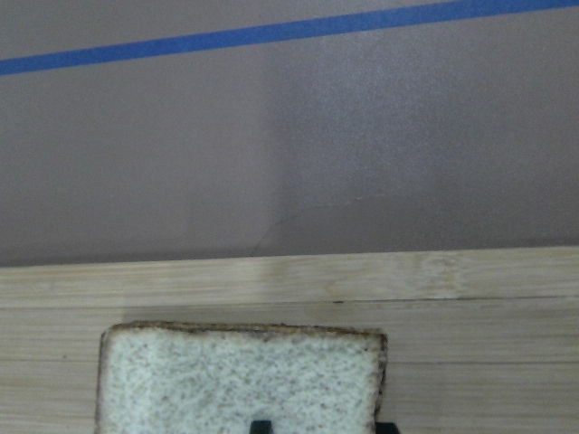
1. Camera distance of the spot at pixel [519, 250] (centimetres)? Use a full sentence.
Looking through the camera, the spot at pixel [519, 250] is about 16.1 centimetres away.
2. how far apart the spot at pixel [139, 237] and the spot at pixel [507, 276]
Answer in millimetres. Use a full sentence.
The spot at pixel [507, 276] lies at a distance from the spot at pixel [139, 237] of about 168 millimetres.
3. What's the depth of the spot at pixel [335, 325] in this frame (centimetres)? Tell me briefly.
The spot at pixel [335, 325] sits 16.7 centimetres from the camera.
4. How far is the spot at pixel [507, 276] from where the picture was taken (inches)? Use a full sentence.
The spot at pixel [507, 276] appears at a camera distance of 6.3 inches.
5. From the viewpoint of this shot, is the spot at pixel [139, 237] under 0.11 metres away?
No
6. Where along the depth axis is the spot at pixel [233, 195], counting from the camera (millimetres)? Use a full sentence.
The distance from the camera to the spot at pixel [233, 195] is 207 millimetres.
